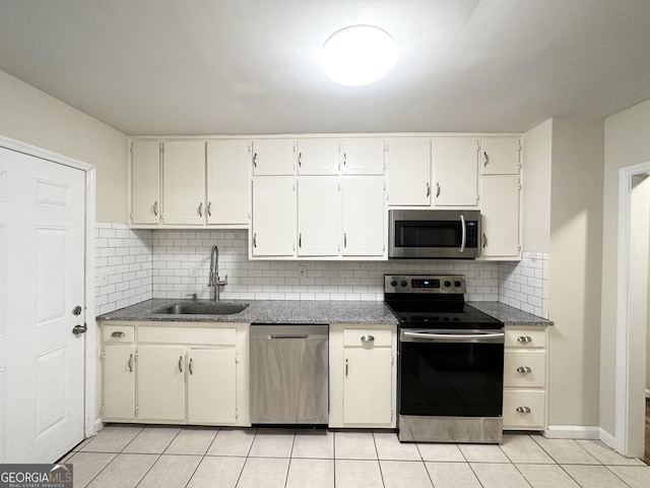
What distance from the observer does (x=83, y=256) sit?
2297mm

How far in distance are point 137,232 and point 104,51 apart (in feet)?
5.76

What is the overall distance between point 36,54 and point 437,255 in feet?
9.36

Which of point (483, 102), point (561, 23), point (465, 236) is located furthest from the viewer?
point (465, 236)

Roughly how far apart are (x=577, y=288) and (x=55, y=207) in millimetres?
3809

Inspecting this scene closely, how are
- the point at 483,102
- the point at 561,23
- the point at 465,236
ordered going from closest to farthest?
the point at 561,23 < the point at 483,102 < the point at 465,236

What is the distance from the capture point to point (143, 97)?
79.3 inches

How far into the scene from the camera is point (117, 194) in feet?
8.63

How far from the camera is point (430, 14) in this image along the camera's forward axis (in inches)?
49.4

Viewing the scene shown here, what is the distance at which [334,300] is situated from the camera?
3.02m

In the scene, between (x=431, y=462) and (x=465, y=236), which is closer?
(x=431, y=462)

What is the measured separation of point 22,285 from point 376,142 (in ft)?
8.78

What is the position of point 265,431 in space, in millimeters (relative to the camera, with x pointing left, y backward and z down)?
(467, -2406, 1473)

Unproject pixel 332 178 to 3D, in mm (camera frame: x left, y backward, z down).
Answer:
(-67, -2707, -579)

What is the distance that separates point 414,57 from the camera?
1.54 meters

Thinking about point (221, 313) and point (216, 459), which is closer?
point (216, 459)

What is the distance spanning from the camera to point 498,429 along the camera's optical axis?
2.25m

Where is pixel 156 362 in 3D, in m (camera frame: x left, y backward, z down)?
(1.32, -2.41, 0.93)

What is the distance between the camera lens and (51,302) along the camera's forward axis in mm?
2043

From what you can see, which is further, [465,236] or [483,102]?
[465,236]

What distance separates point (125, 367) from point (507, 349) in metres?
2.99

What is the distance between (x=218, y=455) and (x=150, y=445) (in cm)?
55

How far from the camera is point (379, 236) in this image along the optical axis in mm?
2697
